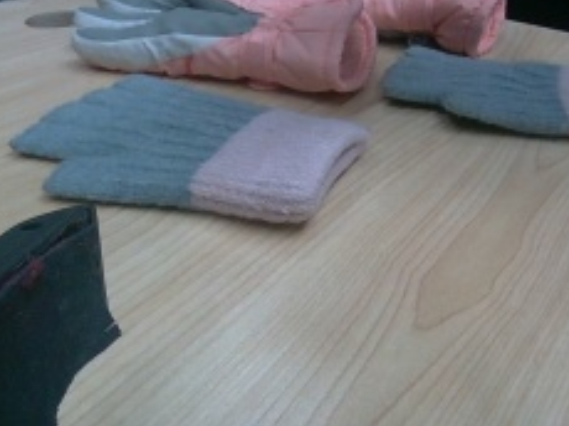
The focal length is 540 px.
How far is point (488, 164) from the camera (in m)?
0.261
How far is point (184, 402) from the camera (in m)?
0.149
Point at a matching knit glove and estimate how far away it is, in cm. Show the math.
Position in the image: (157, 142)
Edge pixels: (30, 127), (349, 165)
Span in the image = √((349 - 30)² + (165 - 127)²) = 321 px
Actual span ≈ 15.6 cm
Depth = focal length × actual span / span in the image = 540 × 15.6 / 321 = 26.2 cm
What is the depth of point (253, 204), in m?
0.212
